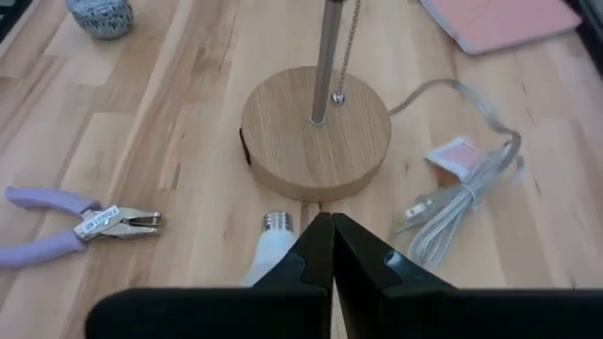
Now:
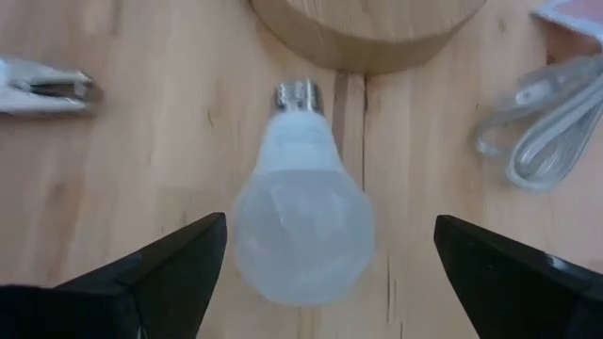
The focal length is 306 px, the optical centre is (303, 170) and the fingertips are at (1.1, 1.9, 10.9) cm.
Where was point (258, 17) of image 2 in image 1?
[255, 175]
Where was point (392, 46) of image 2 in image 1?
[328, 189]
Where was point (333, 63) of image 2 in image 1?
[298, 198]
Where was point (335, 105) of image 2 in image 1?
[301, 222]
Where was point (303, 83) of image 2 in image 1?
[278, 213]
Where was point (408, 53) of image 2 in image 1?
[340, 191]
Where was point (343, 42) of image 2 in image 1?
[300, 189]
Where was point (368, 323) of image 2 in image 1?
out of view
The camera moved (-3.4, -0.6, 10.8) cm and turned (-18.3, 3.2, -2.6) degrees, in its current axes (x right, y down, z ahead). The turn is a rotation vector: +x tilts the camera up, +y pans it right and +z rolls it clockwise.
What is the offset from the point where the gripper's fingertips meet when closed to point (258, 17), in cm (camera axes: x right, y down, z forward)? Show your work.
Match in image 1: (255, 175)
Lens distortion: small
Without the rotation = (255, 175) rotated by (18.3, -3.2, 2.6) degrees = (236, 71)
Parallax in y = 71 − 17 = 54 px
Pixels from centre = 71 − 170 = -99 px
Depth = (focal length × move down − pixels from centre × move ahead) ÷ parallax = (306 × (-0.6) − (-99) × 10.8) ÷ 54 = (-183.6 − (-1069.2)) ÷ 54 = 885.6 ÷ 54 = 16.4 cm
Right of the camera = (x − centre x) × depth ÷ focal length = (258 − 303) × 16.4 ÷ 306 = -2.4 cm
Down from the camera = (y − centre y) × depth ÷ focal length = (17 − 170) × 16.4 ÷ 306 = -8.2 cm
Offset = (right, down, depth) − fingertips = (-2.4, -8.2, 16.4) − (1.1, 1.9, 10.9) = (-3.5, -10.1, 5.5) cm
Between the fingers? no
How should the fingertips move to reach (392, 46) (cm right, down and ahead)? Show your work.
Match in image 1: (328, 189)
Lens distortion: small
Without the rotation = (328, 189) rotated by (18.3, -3.2, 2.6) degrees = (313, 90)
Parallax in x = 313 − 392 = -79 px
Pixels from centre = 313 − 303 = 10 px
Depth = (focal length × move right − pixels from centre × move ahead) ÷ parallax = (306 × (-3.4) − 10 × 10.8) ÷ (-79) = (-1040.4 − 108) ÷ (-79) = -1148.4 ÷ (-79) = 14.5 cm
Right of the camera = (x − centre x) × depth ÷ focal length = (392 − 303) × 14.5 ÷ 306 = 4.2 cm
Down from the camera = (y − centre y) × depth ÷ focal length = (46 − 170) × 14.5 ÷ 306 = -5.9 cm
Offset = (right, down, depth) − fingertips = (4.2, -5.9, 14.5) − (1.1, 1.9, 10.9) = (3.1, -7.8, 3.6) cm
Between the fingers? no
